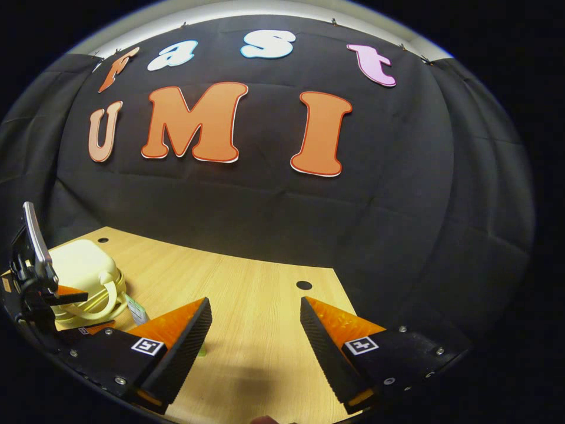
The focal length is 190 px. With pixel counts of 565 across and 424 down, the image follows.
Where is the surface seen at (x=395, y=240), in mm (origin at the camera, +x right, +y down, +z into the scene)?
(447, 119, 640)

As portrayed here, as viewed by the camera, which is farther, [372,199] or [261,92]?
[372,199]

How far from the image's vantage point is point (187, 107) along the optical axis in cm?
46.6

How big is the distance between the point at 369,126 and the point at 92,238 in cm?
120.5

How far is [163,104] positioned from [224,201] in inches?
17.94

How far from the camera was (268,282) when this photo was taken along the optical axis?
1.860 feet

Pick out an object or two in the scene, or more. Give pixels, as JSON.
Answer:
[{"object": "suitcase", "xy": [81, 268]}]

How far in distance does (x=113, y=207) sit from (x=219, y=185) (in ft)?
1.74

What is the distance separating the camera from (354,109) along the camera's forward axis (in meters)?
0.50

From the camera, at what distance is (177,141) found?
19.90 inches

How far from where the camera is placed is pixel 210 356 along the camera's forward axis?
0.25 metres

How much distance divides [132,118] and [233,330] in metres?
0.84

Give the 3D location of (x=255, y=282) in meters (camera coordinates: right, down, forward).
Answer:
(-0.081, 0.250, 0.556)

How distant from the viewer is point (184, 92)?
17.58 inches

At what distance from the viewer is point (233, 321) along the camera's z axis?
0.37m

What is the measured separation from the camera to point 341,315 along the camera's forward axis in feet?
0.36

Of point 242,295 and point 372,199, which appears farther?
point 372,199
